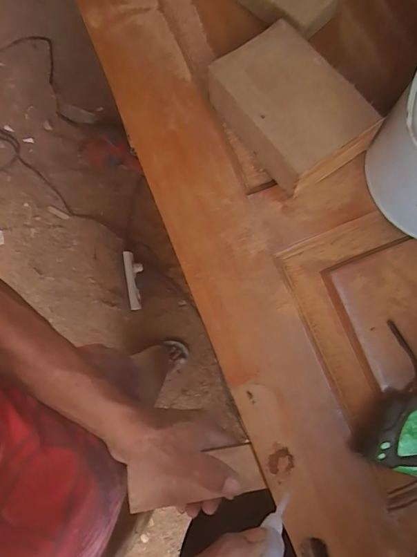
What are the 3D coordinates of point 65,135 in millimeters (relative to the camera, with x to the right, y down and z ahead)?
(-507, -504, 1372)

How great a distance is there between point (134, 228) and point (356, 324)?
100.4cm

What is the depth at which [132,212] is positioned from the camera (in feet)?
4.291

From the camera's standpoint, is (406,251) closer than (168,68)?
Yes

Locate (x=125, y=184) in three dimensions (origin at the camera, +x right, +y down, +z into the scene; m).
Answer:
(-0.275, -0.314, 1.294)

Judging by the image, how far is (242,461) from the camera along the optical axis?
1.299 feet

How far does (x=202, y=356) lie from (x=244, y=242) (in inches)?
34.27

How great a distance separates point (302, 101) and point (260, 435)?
1.121 ft

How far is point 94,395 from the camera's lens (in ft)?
1.184

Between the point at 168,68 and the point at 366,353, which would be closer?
the point at 366,353

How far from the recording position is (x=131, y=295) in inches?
49.34

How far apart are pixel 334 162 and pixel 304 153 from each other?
5.0 cm

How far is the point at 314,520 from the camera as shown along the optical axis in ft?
1.239

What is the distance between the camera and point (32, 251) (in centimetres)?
131.4

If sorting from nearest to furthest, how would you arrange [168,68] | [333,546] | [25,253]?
[333,546] → [168,68] → [25,253]

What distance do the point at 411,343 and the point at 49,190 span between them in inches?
50.87

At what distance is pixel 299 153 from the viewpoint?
0.378 metres

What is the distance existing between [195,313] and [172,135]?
83.7 centimetres

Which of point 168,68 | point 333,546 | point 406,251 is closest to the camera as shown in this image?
point 333,546

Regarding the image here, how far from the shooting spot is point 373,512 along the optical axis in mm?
375

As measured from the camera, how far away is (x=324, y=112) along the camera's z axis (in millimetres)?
389

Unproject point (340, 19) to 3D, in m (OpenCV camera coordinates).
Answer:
(0.169, -0.332, 0.496)

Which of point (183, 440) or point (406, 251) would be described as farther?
point (406, 251)
